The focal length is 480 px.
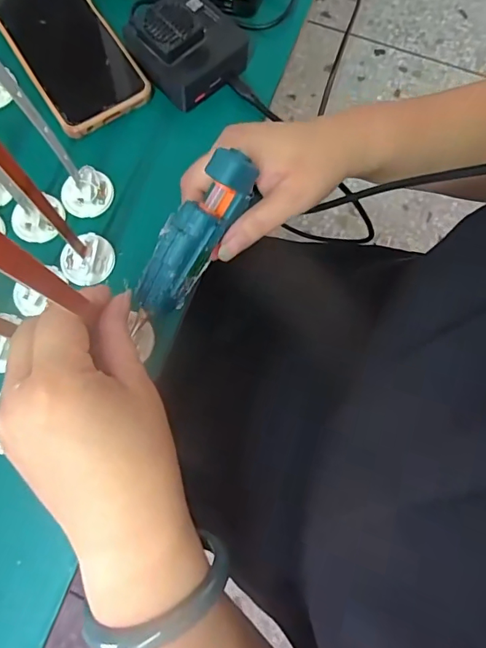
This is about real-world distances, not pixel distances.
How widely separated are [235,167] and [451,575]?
20.6 centimetres

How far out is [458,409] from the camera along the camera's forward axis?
19.8cm

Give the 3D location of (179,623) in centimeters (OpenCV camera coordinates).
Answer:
(-2.9, 12.8, 22.2)

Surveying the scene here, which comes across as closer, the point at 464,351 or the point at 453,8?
the point at 464,351

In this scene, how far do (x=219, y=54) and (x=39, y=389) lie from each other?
0.945 feet

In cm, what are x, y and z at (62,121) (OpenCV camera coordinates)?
(-14.2, -16.0, 35.2)

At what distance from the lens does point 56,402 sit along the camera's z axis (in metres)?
0.194

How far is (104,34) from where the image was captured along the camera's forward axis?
364mm

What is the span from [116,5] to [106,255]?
0.236m

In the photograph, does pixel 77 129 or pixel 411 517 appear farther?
pixel 77 129

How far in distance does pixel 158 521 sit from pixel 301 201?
200mm

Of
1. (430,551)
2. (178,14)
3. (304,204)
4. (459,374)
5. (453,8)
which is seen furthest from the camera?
(453,8)

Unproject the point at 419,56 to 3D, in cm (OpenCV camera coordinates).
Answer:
(46.3, -71.5, 122.2)

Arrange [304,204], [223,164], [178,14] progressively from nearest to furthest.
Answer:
[223,164] < [304,204] < [178,14]

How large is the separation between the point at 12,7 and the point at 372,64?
1096 millimetres

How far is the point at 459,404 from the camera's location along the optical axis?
0.199m

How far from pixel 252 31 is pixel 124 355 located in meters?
0.309

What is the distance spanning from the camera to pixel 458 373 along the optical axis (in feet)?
0.679

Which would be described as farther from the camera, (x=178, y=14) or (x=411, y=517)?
(x=178, y=14)

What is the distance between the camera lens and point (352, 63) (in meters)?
1.211

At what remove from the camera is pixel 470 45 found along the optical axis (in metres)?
1.240

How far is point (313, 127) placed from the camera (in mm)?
321

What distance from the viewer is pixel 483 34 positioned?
4.087 feet
